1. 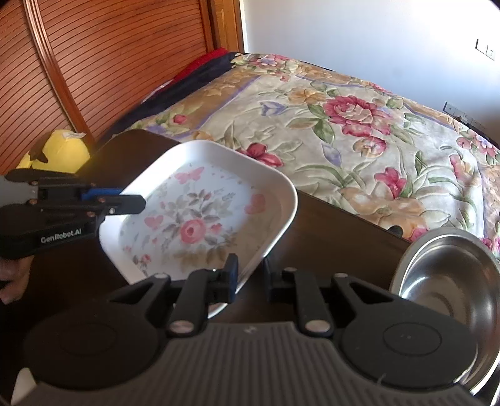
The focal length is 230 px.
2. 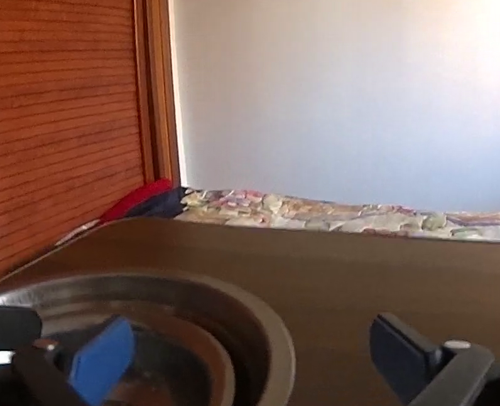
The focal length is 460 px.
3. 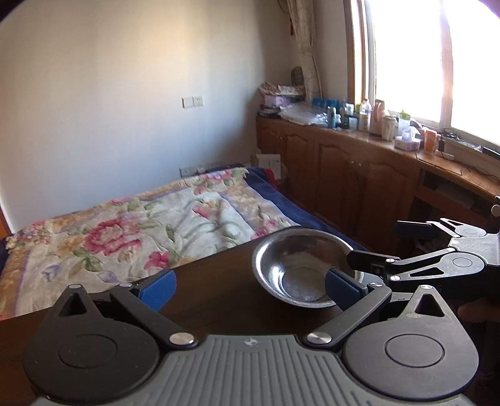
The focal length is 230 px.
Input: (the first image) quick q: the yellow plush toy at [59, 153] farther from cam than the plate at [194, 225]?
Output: yes
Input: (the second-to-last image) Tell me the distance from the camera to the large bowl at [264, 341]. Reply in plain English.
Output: I'd say 17.3 cm.
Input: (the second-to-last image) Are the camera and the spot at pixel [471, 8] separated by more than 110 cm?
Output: yes
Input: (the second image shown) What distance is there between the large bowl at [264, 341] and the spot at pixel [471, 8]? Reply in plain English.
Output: Somewhere around 207.4 cm.
